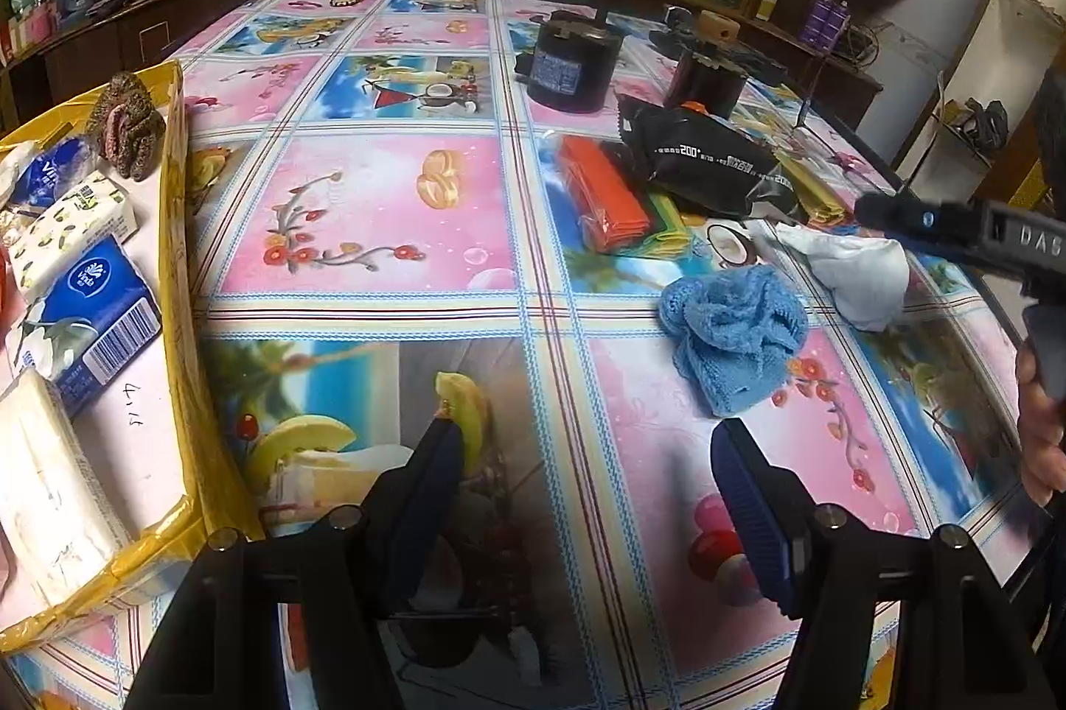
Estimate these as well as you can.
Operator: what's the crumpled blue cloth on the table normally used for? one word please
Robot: cleaning
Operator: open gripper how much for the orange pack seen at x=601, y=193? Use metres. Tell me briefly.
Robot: 0.029 meters or so.
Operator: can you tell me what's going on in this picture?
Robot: a black two-jawed gripper is open over a table with a colorful patterned tablecloth, with a crumpled blue cloth, some plastic packets and a box of tissue packs around it.
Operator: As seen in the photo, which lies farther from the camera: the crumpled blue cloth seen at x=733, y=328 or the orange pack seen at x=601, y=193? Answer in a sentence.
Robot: The orange pack, it's more distant.
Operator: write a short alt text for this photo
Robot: an open gripper reaches over a cluttered table with a bright patterned cover.
